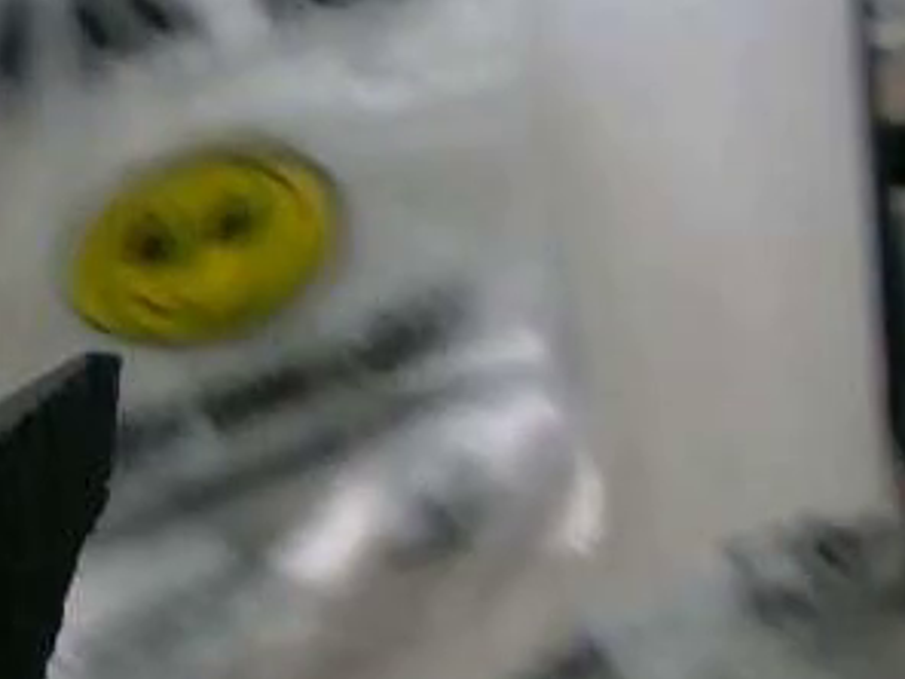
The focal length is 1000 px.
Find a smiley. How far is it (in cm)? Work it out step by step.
Location: (215, 237)
Opposite edges: (73, 292), (337, 204)
Apparent size = sqrt((337 - 73)**2 + (292 - 204)**2) = 278 px
Actual size ~ 12.0 cm
Depth = focal length * actual size / apparent size = 1000 * 12.0 / 278 = 43.2 cm
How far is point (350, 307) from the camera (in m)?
0.467
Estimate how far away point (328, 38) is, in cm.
45.0
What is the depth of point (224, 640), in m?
0.456
